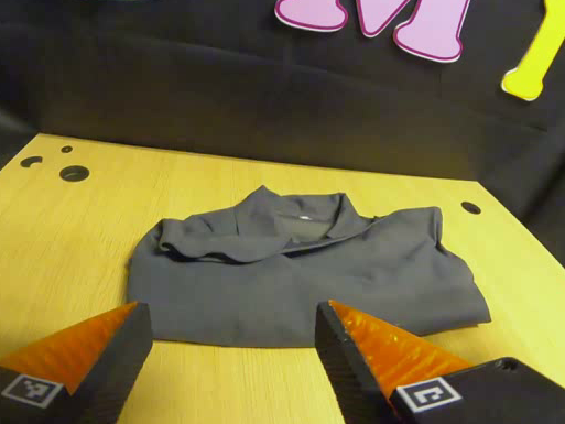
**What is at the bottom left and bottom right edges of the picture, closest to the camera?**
The gripper's fingers

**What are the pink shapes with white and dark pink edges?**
They look like cut-out letters, only partly in view.

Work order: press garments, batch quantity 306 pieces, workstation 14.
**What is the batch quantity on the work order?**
The batch quantity is 306 pieces.

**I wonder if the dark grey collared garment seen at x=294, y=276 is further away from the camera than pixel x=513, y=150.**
No.

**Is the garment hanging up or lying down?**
It is lying down, loosely folded.

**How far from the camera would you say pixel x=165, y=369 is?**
Measured from the camera, pixel x=165, y=369 is 12.7 in away.

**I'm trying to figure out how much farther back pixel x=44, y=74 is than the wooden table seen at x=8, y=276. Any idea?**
Relative to the wooden table seen at x=8, y=276, pixel x=44, y=74 is further back by 5.9 in.

